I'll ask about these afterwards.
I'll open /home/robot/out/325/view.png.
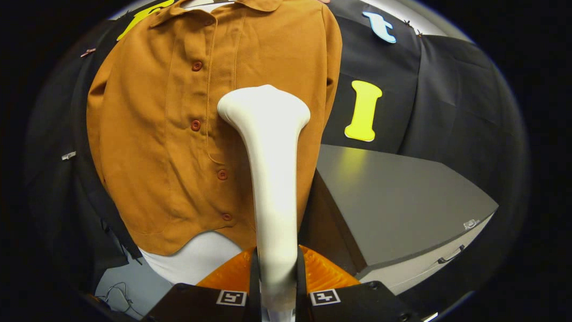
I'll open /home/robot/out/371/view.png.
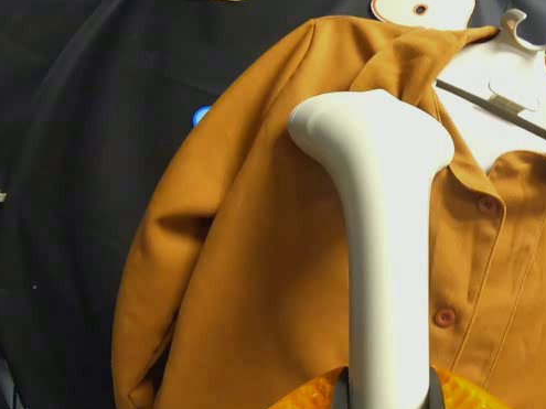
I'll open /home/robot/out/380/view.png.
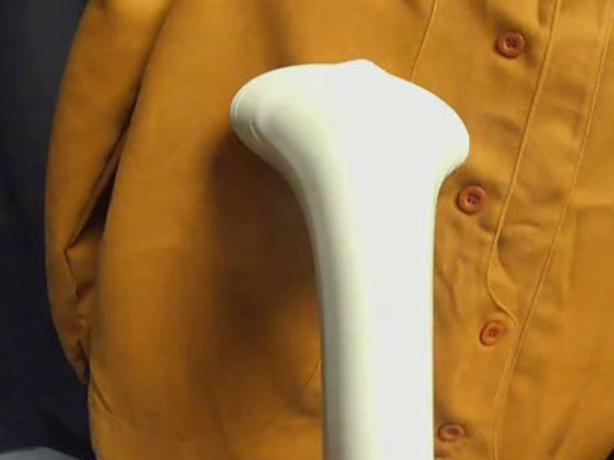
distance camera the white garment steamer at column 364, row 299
12.6 cm
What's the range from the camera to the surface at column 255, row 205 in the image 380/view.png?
24.7 cm
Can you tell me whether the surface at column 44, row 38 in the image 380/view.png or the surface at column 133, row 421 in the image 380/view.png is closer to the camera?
The surface at column 133, row 421 in the image 380/view.png
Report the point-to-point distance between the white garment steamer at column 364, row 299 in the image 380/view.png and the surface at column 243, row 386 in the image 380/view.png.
16.5 cm
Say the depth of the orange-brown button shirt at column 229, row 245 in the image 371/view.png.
23.6 cm
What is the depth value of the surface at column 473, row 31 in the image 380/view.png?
22.2 cm
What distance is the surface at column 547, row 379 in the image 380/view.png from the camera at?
24.6 cm
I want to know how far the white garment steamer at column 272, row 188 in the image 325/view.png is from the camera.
12.5 cm
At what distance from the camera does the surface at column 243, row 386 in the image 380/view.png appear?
26.2 cm
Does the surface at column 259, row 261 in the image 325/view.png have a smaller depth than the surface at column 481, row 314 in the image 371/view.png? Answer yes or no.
Yes
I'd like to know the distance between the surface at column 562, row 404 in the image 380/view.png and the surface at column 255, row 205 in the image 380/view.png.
21.8 cm
